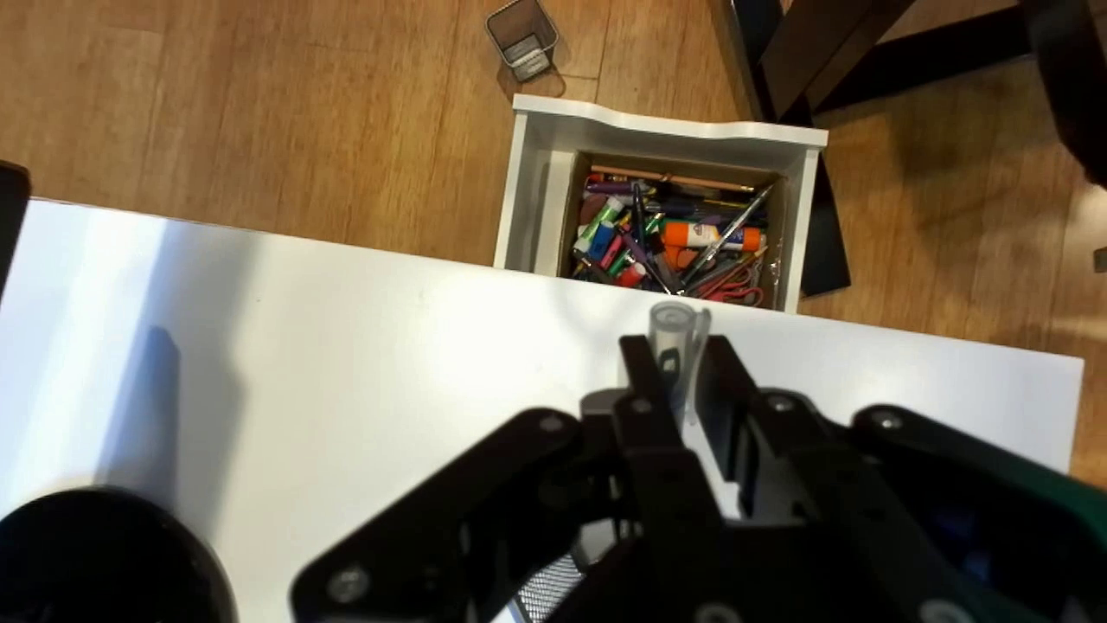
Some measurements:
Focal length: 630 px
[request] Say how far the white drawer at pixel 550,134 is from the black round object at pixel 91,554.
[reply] around 56.3 cm
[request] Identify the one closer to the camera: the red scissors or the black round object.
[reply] the black round object
